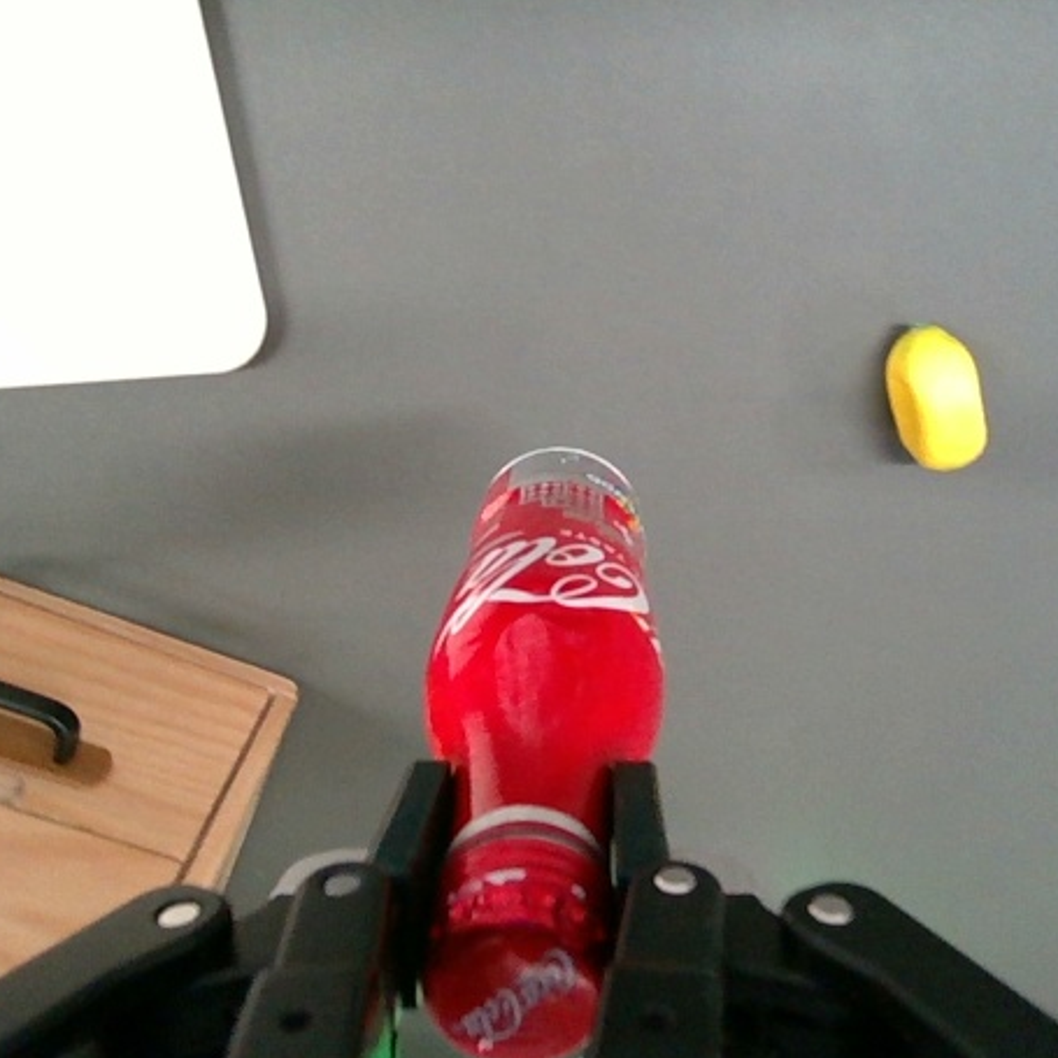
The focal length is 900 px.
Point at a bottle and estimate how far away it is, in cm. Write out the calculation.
Position in the image: (547, 668)
Edges: (435, 754), (646, 756)
Span in pixels = √((646 - 435)² + (756 - 754)²) = 211 px
True span ≈ 3.9 cm
Distance = focal length × true span / span in pixels = 900 × 3.9 / 211 = 16.6 cm
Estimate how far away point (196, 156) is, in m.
0.469
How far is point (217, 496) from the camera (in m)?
0.559
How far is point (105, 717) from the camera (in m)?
0.522
